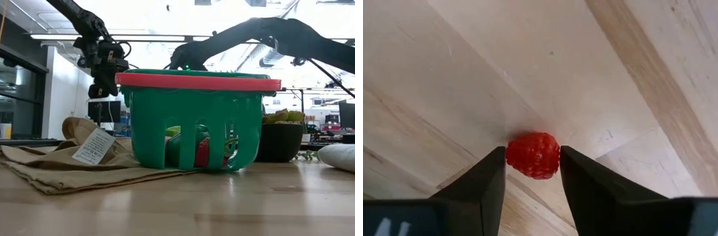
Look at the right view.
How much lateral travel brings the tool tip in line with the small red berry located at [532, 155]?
left by 0.2 centimeters
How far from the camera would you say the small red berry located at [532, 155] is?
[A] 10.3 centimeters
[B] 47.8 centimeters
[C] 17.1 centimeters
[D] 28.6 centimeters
[A]
